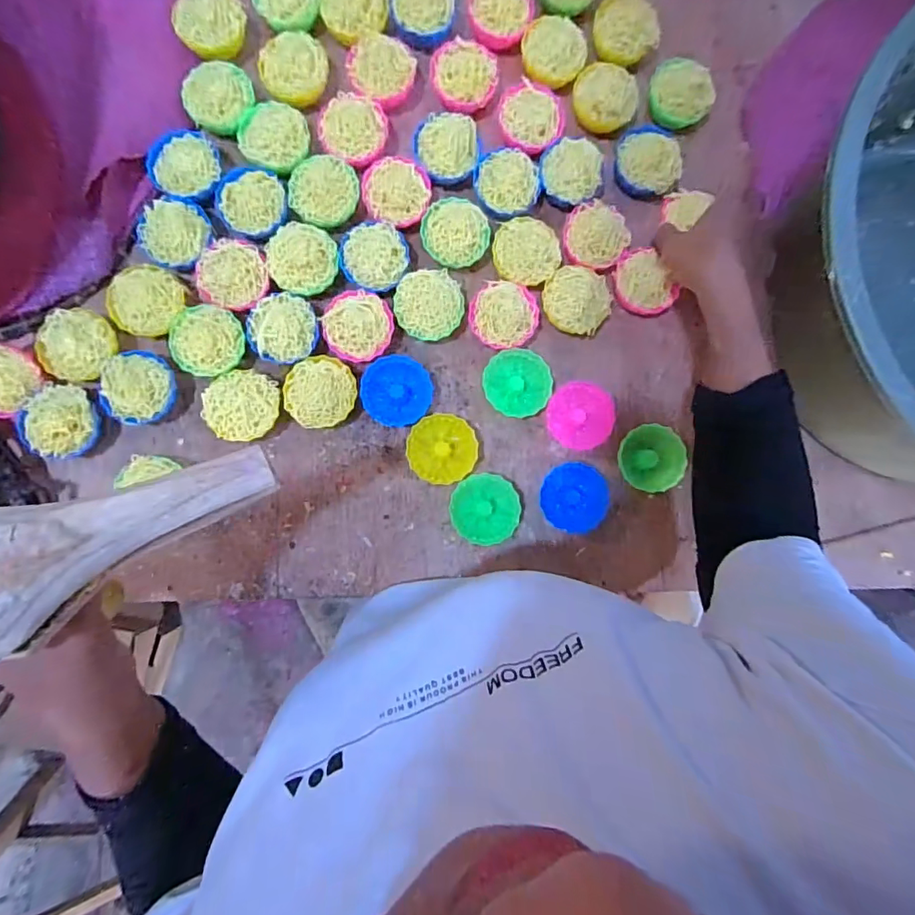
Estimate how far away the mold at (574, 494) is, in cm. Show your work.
Endpoints: (574, 461), (574, 534)
Physical size ≈ 6.7 cm
Apparent size = 534 - 461 = 73 px
Focal length ≈ 500 px
Distance = focal length · physical size / apparent size = 500 · 6.7 / 73 = 45.9 cm
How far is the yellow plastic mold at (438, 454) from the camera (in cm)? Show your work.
Endpoints: (405, 449), (479, 449)
Physical size ≈ 6.7 cm
Apparent size = 479 - 405 = 74 px
Distance = focal length · physical size / apparent size = 500 · 6.7 / 74 = 45.3 cm
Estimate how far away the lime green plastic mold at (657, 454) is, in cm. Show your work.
Endpoints: (617, 458), (688, 458)
Physical size ≈ 6.6 cm
Apparent size = 688 - 617 = 71 px
Distance = focal length · physical size / apparent size = 500 · 6.6 / 71 = 46.5 cm
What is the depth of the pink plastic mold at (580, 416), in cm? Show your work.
Endpoints: (545, 416), (616, 416)
Physical size ≈ 6.6 cm
Apparent size = 616 - 545 = 71 px
Distance = focal length · physical size / apparent size = 500 · 6.6 / 71 = 46.5 cm
